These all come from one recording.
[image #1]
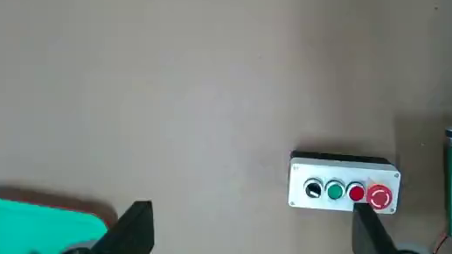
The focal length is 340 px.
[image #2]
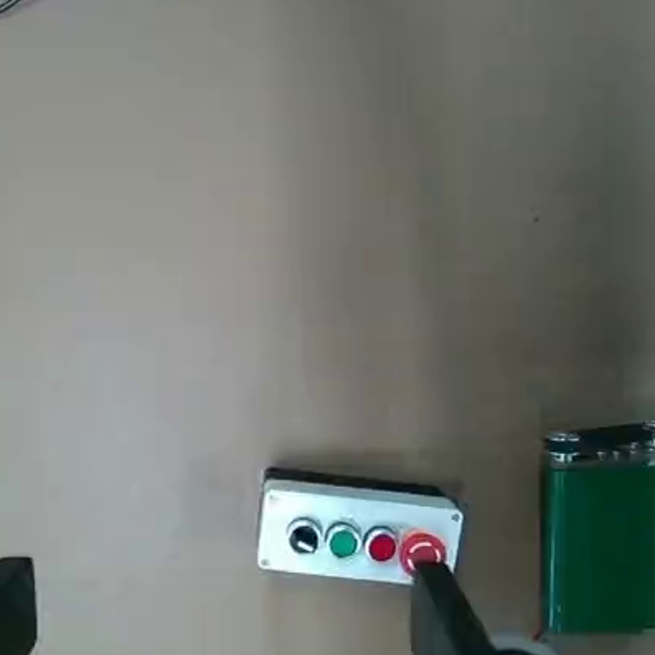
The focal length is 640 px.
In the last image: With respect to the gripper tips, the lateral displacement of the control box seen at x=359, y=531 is 8.4 cm right.
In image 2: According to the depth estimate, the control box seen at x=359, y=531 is 54.1 cm from the camera.
